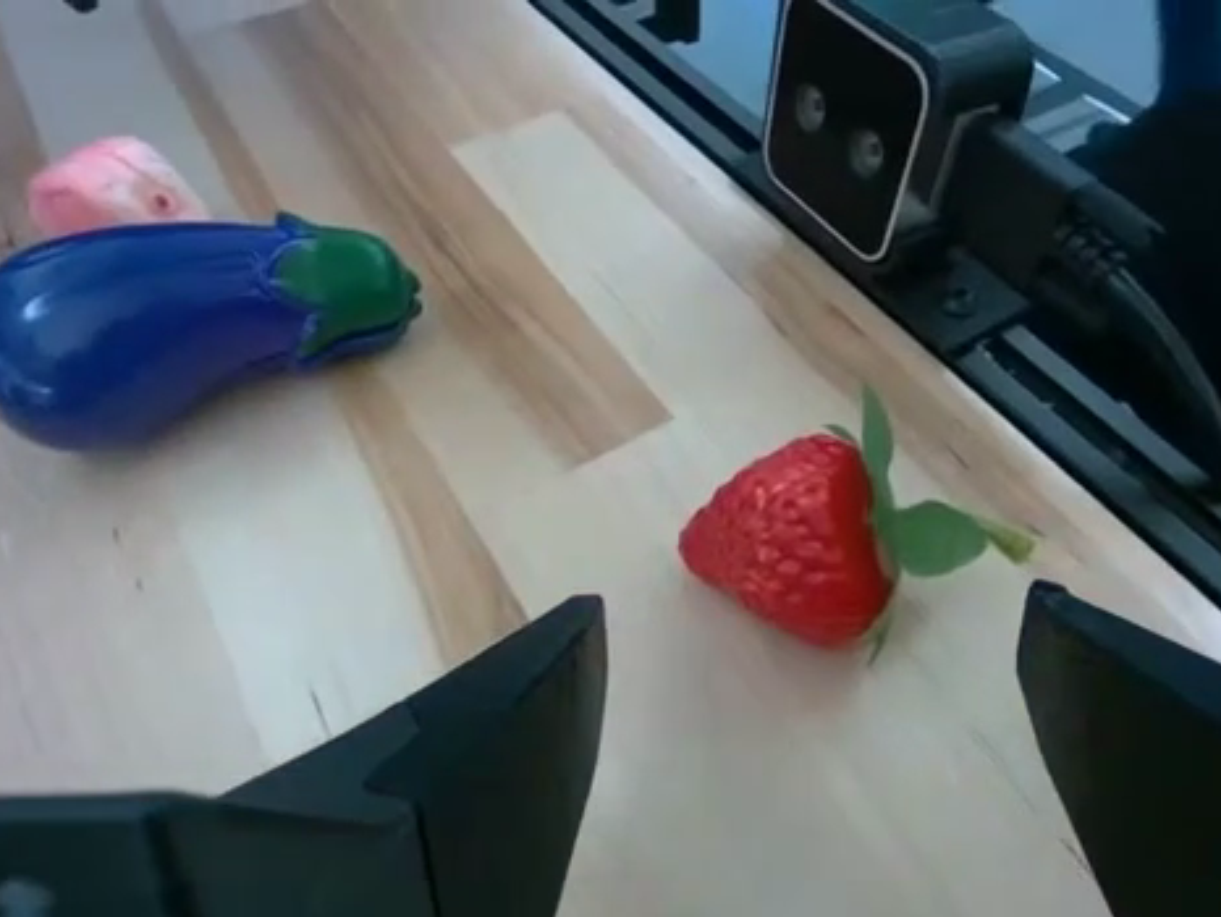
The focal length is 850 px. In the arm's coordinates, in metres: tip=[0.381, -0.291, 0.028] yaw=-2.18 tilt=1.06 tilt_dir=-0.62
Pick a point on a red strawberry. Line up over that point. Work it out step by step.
Red strawberry: pixel (795, 535)
Where the gripper would land: (789, 737)
Error right in the image ~ 0.000 m
Error up in the image ~ 0.021 m
Image right, in the arm's axes = (cos(yaw), sin(yaw)) = (cos(-2.18), sin(-2.18)) = (-0.572, -0.820)
Image up, in the arm's axes = (-sin(yaw), cos(yaw)) = (0.820, -0.572)
Move = error right * image right + error up * image up = 0.000 * (-0.572, -0.820) + 0.021 * (0.820, -0.572) = (0.017, -0.012) m
Target = tip + move = (0.381, -0.291) + (0.017, -0.012) = (0.398, -0.303) m
Length of the move = sqrt(0.017**2 + (-0.012)**2) = 0.021 m
Lined up already (within 0.02 m)? 0.021 >= 0.02, so no
